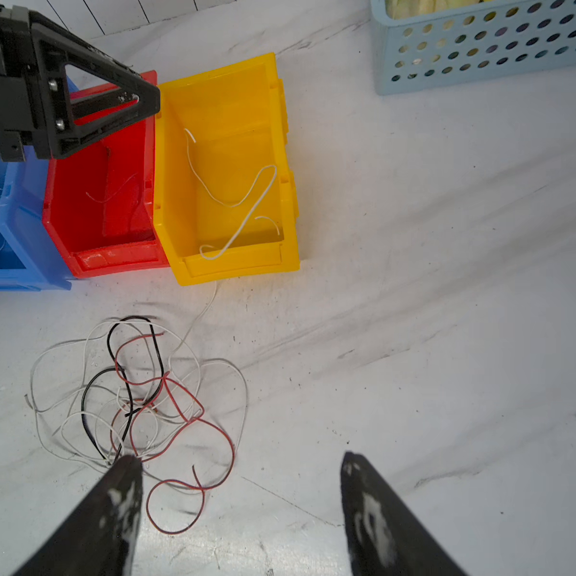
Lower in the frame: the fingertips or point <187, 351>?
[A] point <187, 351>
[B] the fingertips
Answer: [B]
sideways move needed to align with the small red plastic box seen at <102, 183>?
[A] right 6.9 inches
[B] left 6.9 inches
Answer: [B]
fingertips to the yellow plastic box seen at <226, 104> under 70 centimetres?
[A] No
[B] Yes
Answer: [B]
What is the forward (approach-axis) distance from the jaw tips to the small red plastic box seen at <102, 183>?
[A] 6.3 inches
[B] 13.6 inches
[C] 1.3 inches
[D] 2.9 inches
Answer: [B]
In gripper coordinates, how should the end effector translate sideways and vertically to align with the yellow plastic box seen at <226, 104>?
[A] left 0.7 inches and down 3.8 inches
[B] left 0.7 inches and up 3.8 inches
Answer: [B]
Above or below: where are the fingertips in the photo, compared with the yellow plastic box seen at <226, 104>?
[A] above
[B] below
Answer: [B]
